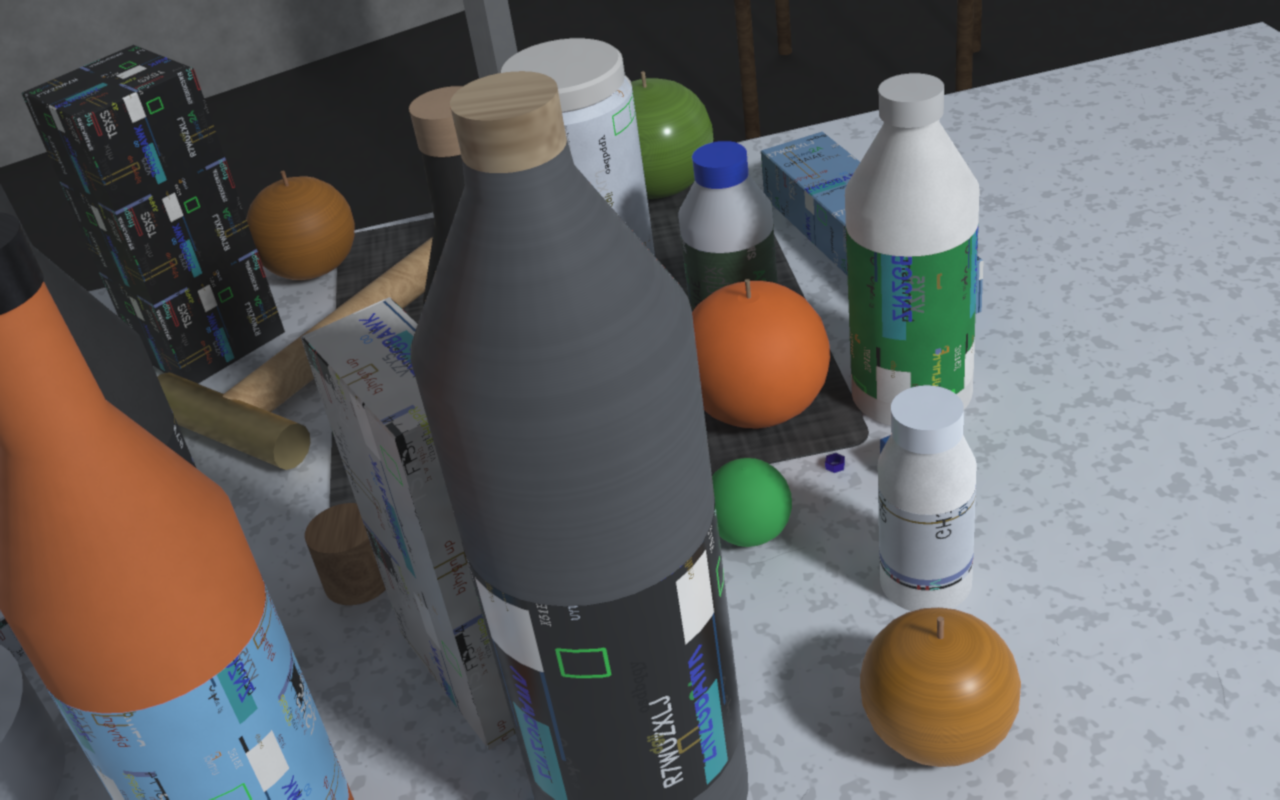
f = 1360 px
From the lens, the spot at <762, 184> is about 0.94 m away.
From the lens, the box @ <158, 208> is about 0.77 m away.
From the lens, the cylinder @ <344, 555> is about 0.65 m away.
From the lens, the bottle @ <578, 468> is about 0.40 m away.
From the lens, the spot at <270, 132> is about 2.82 m away.
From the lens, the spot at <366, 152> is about 2.69 m away.
